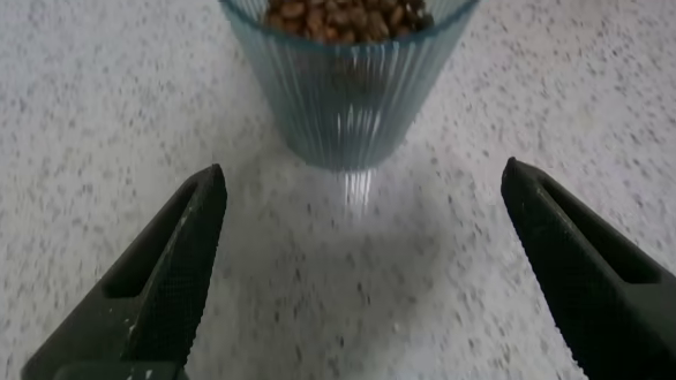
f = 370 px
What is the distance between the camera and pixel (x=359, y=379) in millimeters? 166 mm
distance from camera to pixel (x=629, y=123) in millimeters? 204 mm
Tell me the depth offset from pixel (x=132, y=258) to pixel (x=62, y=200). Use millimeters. 112 mm
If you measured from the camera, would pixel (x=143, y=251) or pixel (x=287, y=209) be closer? pixel (x=143, y=251)
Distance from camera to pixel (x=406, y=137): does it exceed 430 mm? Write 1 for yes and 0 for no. 0
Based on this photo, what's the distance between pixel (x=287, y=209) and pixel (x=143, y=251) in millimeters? 110 mm
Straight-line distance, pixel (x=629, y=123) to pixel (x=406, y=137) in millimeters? 123 mm
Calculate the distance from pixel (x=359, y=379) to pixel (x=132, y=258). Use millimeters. 124 mm
